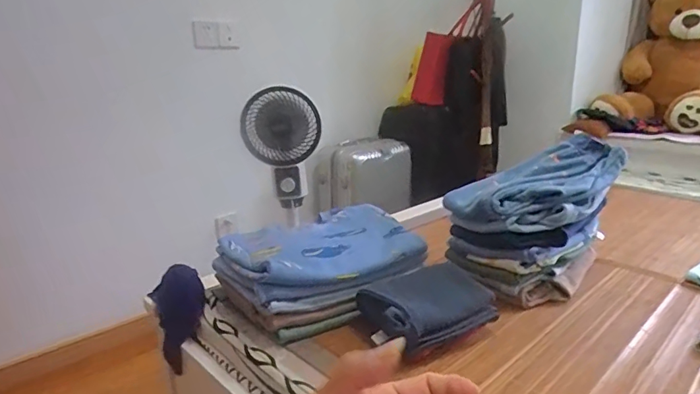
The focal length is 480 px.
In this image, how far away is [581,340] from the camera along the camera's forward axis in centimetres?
79.4

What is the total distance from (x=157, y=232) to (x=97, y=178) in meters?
0.324

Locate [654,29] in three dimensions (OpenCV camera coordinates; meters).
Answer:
(1.348, -0.739, 2.116)

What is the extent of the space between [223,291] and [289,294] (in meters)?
0.195

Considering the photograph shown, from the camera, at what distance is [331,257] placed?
86.6cm

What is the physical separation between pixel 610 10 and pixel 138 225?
1.924 meters

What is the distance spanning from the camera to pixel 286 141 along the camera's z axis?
1249mm

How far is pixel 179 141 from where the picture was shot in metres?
0.997

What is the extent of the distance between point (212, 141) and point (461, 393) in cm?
92.5

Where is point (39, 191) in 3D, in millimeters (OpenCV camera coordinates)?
(-643, -12, 990)

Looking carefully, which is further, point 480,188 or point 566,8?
point 566,8

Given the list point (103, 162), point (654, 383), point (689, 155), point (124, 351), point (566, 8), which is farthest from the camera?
point (566, 8)

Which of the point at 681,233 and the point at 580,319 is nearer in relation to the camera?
the point at 580,319

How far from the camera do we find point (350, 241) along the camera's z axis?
0.929 metres

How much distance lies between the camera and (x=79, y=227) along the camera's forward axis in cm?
115.0

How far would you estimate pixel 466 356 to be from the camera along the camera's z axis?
759 millimetres

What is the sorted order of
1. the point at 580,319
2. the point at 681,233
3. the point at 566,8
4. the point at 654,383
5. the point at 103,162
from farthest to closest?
the point at 566,8, the point at 681,233, the point at 103,162, the point at 580,319, the point at 654,383

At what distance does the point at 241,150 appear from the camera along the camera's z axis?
3.946 ft

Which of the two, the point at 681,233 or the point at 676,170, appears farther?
the point at 676,170

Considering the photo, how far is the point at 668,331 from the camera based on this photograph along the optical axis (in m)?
0.808

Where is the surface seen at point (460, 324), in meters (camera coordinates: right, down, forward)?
(0.176, 0.204, 0.765)

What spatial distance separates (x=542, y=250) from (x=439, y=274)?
0.192 m

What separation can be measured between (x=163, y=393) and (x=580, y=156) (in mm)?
1209
